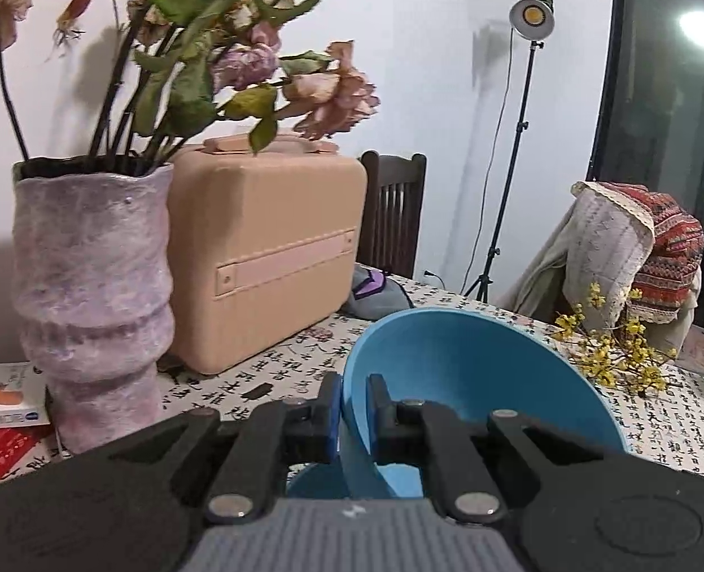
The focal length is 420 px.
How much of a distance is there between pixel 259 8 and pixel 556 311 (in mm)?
1366

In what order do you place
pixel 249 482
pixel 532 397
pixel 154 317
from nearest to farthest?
pixel 249 482, pixel 532 397, pixel 154 317

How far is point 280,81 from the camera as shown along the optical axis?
0.954 feet

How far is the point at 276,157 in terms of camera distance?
436mm

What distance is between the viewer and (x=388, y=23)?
905 mm

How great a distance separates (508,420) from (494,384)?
0.160m

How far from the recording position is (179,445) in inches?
2.98

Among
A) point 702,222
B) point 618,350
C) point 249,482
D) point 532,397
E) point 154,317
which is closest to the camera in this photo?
point 249,482

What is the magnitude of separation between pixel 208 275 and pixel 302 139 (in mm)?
216

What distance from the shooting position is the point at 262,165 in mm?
408

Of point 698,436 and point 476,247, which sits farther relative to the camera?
point 476,247

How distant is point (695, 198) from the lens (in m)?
1.619

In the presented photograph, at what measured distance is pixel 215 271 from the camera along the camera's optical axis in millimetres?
397

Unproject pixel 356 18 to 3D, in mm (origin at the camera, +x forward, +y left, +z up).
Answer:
(781, -8, 575)

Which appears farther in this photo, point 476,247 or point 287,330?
point 476,247

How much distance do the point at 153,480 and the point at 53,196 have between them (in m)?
0.233

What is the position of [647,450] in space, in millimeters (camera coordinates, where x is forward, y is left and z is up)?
(426, -388, -220)

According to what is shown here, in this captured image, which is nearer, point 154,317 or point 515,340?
point 515,340

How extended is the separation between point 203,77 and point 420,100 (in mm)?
1129

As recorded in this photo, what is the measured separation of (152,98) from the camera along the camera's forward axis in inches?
9.45

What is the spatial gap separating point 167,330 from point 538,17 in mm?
1821

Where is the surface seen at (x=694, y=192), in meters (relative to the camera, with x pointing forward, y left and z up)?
(1.614, -1.776, 0.477)

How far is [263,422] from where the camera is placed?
0.091 metres
